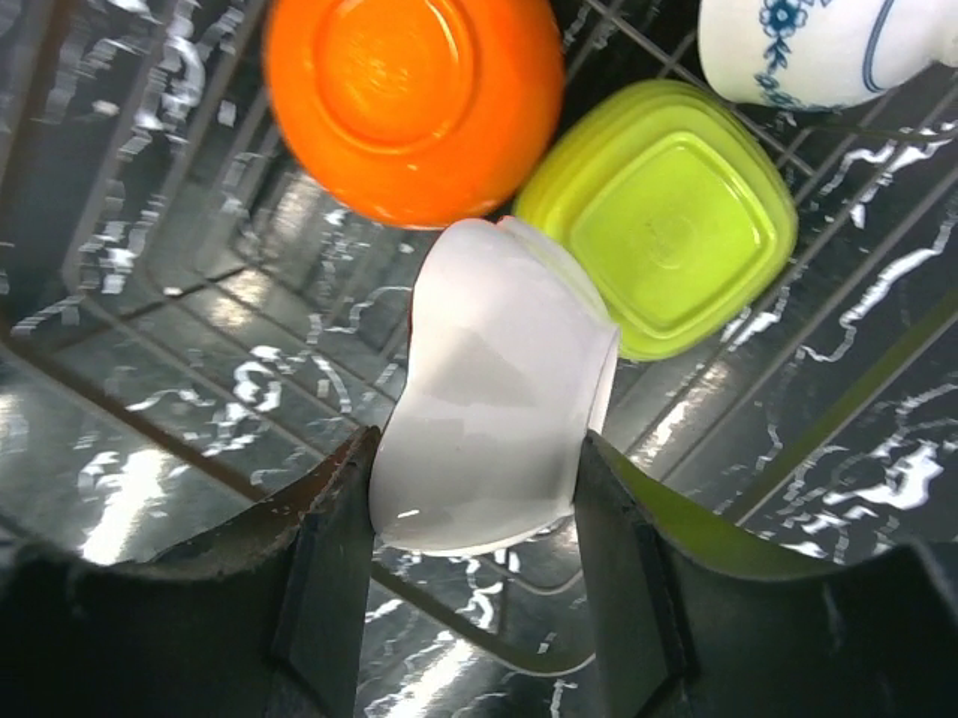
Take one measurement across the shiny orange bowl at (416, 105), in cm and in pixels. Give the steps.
Real size ≈ 10.5 cm
Edge pixels: (276, 113), (557, 113)
Size in pixels = 557 - 276 = 281 px
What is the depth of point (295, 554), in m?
0.08
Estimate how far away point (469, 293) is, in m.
0.12
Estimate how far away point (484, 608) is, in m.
0.36
